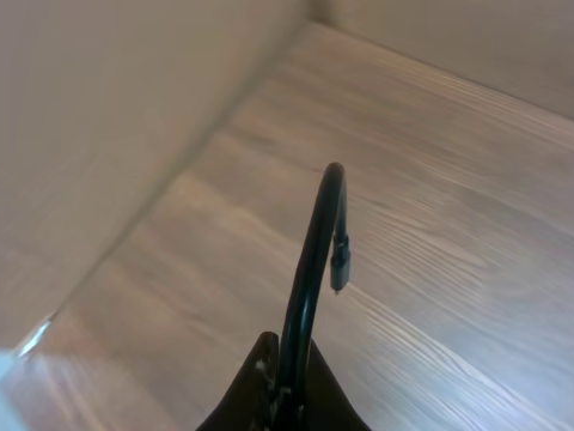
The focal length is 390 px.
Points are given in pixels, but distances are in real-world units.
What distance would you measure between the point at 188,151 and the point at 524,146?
1.718 ft

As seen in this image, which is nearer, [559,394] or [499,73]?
[559,394]

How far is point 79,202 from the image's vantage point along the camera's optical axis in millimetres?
541

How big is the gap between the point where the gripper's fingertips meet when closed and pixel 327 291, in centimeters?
44.3

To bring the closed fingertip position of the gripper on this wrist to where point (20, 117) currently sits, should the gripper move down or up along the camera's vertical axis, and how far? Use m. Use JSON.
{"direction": "up", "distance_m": 0.140}

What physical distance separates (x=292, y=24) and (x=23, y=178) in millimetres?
523

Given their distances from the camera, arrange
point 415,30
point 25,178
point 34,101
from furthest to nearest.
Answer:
point 415,30
point 25,178
point 34,101

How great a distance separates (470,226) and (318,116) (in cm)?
29.5

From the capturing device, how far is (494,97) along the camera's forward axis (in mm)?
596

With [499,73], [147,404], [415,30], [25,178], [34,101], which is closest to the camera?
[34,101]

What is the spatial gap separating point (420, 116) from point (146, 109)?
0.414 meters

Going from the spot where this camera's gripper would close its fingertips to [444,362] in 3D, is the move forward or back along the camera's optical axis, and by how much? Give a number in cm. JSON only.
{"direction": "forward", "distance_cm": 37.1}

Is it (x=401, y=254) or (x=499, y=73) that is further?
(x=499, y=73)

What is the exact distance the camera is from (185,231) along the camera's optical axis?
0.614 m

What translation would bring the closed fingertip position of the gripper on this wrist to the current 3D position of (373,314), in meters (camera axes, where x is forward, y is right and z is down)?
(0.410, 0.113, 0.095)

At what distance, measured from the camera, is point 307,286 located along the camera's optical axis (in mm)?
85

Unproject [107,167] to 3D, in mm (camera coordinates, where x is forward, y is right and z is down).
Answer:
(550, -254, -68)

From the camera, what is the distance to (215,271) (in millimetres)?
576

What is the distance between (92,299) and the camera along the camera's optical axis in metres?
0.601

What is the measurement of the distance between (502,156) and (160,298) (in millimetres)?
541

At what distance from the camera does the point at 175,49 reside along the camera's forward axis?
1.792 feet

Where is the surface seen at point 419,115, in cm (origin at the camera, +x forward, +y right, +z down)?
(61.1, 20.9, -15.8)

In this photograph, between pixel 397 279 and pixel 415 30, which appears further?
pixel 415 30

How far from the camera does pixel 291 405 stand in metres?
0.072

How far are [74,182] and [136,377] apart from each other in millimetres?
279

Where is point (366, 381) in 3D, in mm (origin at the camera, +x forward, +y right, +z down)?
(475, 98, 204)

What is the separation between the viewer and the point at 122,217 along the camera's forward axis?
0.619 m
